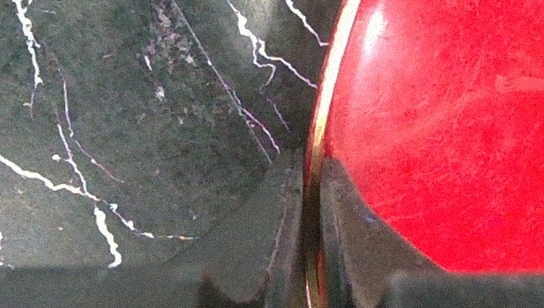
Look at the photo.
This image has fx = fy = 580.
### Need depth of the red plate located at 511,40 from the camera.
5.6 in

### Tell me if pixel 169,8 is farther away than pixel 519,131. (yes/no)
no

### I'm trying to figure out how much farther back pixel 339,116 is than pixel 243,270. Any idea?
2.5 in

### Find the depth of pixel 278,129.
5.8 in

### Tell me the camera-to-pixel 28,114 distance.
5.4 in

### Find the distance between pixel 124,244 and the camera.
6.1 in

